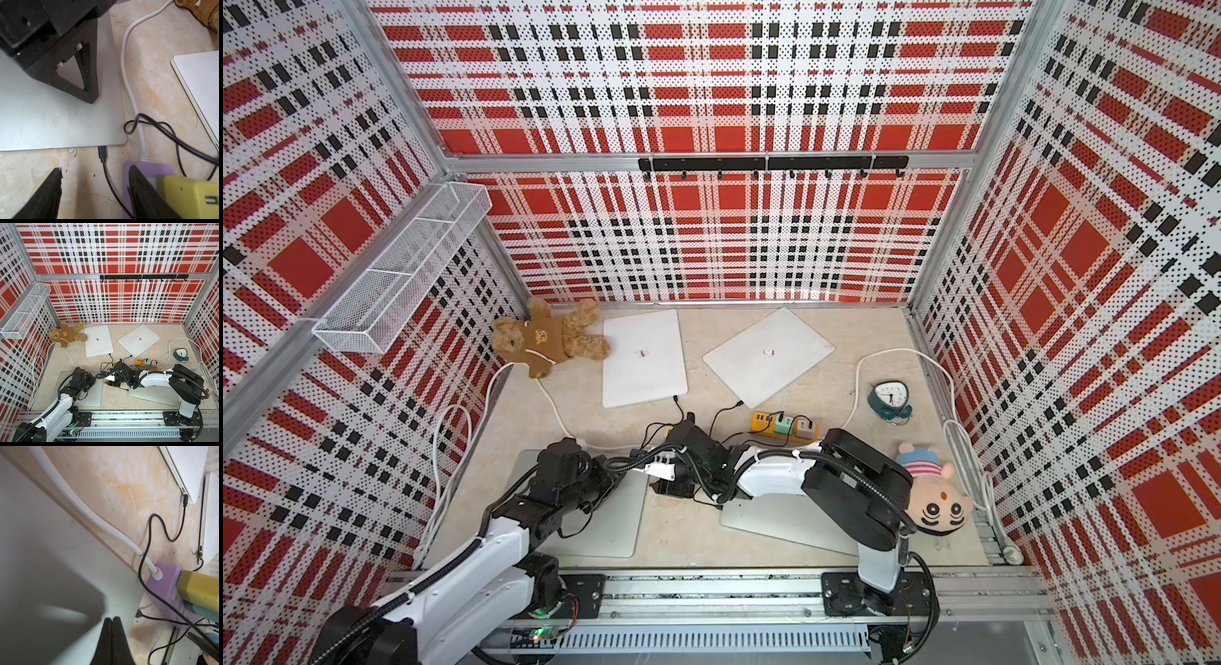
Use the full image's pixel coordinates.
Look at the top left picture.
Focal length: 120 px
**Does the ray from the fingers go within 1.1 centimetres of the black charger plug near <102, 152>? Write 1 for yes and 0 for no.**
0

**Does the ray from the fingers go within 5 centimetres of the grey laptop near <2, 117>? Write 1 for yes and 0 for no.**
0

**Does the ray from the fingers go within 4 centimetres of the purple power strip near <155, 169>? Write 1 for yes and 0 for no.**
0

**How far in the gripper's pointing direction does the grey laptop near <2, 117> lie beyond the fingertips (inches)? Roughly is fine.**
2 inches

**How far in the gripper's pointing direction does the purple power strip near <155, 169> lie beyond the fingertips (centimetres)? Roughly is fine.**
3 centimetres

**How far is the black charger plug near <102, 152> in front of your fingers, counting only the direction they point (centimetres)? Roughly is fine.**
5 centimetres

